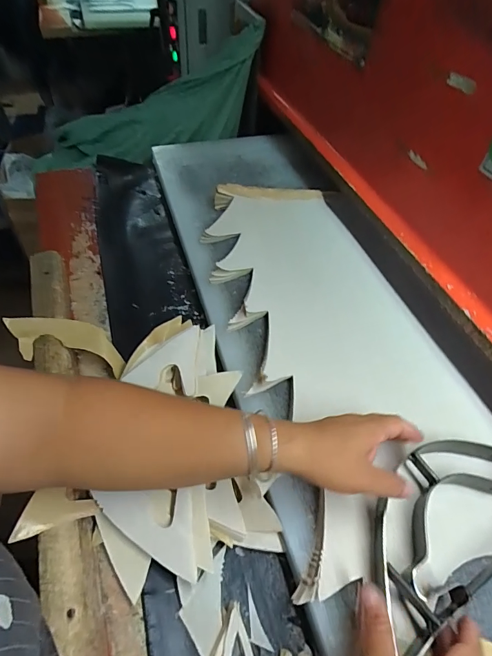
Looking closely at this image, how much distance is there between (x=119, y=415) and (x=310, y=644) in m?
0.275

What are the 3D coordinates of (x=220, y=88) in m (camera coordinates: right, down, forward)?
(-0.054, -0.509, 0.819)

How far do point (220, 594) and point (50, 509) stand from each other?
183 millimetres

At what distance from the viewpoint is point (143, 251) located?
668mm

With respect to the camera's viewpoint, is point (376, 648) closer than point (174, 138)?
Yes

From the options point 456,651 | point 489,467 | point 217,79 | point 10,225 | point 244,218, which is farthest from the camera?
point 10,225

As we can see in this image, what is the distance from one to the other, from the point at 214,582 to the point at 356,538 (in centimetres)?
14.7

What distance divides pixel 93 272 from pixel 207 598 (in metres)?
0.471

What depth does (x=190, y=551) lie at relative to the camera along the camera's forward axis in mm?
365

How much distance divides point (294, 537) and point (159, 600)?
13.8cm

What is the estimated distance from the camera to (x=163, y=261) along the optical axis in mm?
644

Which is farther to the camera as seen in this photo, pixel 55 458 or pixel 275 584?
pixel 275 584

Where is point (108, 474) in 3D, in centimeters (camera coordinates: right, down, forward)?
(-11.5, 12.2, 32.1)

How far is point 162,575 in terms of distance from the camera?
367mm

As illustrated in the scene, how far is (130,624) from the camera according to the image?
34.6 centimetres

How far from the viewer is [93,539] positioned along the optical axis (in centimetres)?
37.8

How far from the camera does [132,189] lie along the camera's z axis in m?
0.767

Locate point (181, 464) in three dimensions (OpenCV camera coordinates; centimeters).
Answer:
(-5.4, 11.6, 32.7)

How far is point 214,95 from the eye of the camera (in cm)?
82.6

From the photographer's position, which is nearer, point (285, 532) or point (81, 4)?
point (285, 532)

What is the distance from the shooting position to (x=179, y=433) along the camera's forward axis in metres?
0.322

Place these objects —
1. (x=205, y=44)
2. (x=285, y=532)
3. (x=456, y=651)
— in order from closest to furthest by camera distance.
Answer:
(x=456, y=651)
(x=285, y=532)
(x=205, y=44)

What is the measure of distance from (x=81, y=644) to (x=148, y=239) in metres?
0.569
